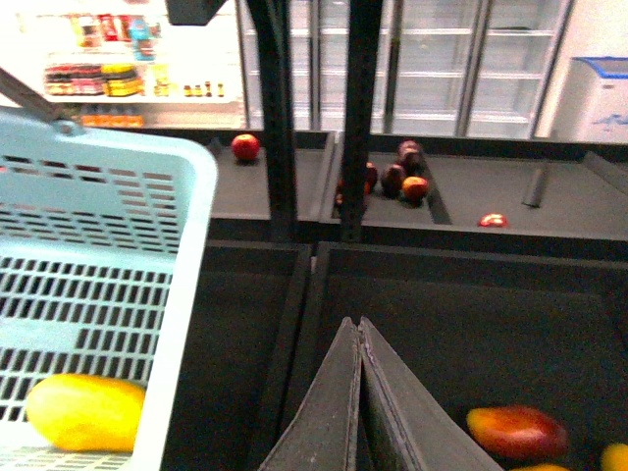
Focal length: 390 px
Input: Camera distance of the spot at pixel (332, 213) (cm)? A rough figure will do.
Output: 95cm
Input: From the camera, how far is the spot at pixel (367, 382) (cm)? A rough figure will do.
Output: 8cm
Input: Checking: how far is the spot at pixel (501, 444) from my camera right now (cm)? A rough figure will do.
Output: 49cm
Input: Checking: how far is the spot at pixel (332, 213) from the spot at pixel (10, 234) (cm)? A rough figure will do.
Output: 64cm
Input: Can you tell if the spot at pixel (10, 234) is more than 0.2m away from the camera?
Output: yes
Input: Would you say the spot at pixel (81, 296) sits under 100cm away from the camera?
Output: yes
